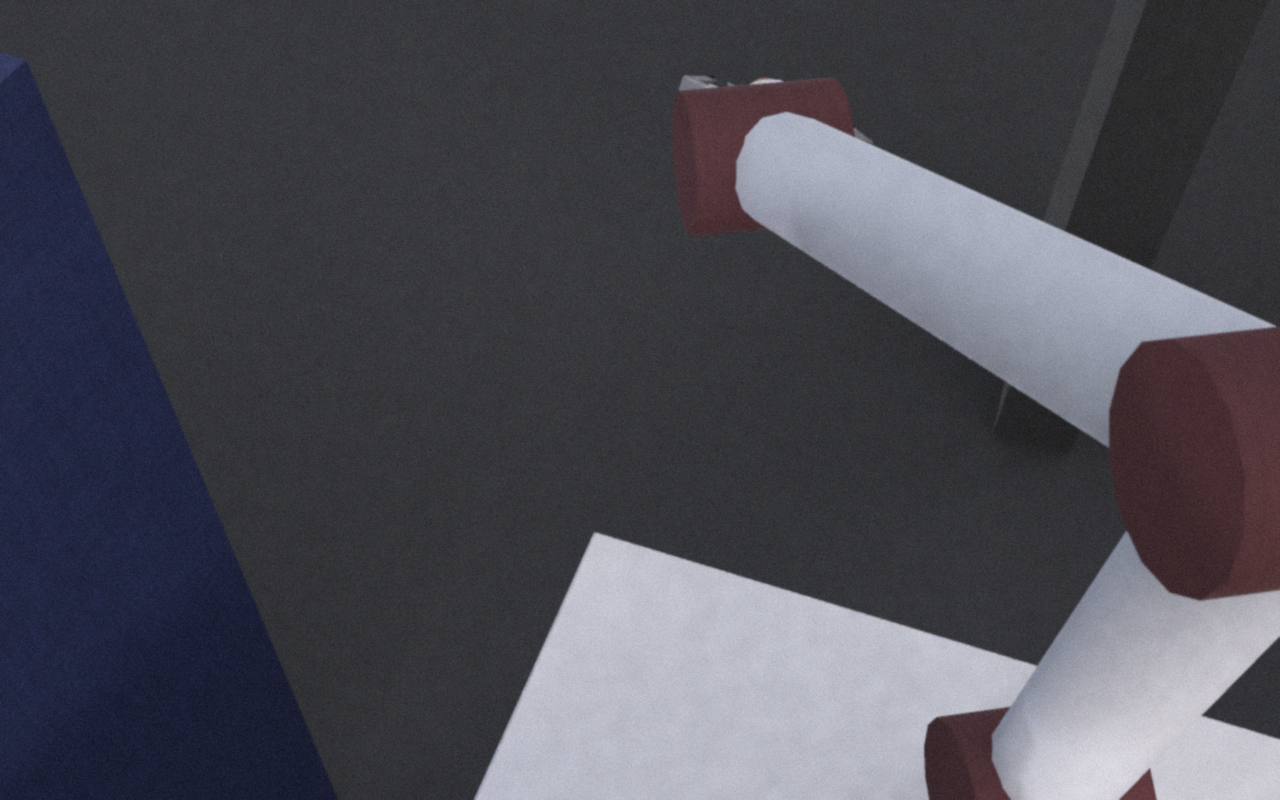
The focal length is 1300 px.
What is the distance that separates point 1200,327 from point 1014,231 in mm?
91

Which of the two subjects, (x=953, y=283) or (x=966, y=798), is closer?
(x=953, y=283)

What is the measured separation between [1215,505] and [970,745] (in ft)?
0.812

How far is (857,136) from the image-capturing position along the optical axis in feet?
2.609

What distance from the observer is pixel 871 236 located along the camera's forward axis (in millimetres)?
492

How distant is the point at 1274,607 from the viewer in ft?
1.192

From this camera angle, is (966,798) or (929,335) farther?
(929,335)

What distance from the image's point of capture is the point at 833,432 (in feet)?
6.312

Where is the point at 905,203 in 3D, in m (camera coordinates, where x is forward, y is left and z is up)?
(0.485, -0.099, 0.073)

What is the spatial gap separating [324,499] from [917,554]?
0.832 meters

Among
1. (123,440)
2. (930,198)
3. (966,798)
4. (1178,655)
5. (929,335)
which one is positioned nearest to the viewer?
(1178,655)

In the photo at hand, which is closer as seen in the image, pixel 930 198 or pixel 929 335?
pixel 930 198

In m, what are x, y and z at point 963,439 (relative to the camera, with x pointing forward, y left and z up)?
(1.918, -0.477, -0.058)

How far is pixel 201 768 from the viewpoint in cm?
117.5

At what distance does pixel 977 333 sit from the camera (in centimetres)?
43.4

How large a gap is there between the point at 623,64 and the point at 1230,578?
2.282 metres

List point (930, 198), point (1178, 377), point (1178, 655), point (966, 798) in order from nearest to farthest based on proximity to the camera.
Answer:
point (1178, 377), point (1178, 655), point (930, 198), point (966, 798)

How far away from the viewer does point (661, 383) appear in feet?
6.499

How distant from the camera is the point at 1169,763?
0.777 metres

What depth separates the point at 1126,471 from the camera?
1.204ft

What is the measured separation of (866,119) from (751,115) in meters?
1.869

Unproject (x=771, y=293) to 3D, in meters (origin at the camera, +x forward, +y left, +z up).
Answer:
(2.105, -0.213, 0.172)

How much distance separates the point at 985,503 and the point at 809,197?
139.4 centimetres
